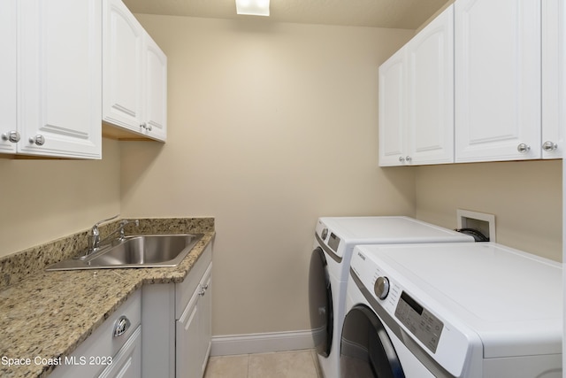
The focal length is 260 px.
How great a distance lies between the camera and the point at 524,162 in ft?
3.94

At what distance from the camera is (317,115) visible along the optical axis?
204cm

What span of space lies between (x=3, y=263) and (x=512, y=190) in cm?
225

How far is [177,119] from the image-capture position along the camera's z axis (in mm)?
1927

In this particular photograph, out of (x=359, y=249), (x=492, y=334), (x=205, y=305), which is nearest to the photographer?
(x=492, y=334)

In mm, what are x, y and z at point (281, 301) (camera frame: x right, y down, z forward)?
(-10, 883, 2033)

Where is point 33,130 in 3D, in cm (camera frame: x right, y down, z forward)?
(-79, -18, 82)

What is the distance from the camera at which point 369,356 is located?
0.84 metres

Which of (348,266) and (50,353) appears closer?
(50,353)

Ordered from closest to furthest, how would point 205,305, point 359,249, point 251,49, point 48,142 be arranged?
point 48,142, point 359,249, point 205,305, point 251,49

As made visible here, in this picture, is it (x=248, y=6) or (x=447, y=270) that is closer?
(x=447, y=270)

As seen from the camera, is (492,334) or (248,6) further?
(248,6)

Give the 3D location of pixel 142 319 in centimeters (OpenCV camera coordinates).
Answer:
(-60, 56, 111)

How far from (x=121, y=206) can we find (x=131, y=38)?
44.8 inches

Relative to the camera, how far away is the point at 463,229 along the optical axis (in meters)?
1.52

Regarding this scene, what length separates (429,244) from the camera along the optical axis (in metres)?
1.25

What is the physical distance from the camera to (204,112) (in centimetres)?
195

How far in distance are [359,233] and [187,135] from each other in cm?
140

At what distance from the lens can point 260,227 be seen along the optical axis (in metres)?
2.01

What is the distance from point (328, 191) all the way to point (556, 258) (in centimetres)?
128

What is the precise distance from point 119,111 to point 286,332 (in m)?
1.87

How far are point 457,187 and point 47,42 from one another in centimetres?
211

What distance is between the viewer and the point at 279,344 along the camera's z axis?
201 centimetres
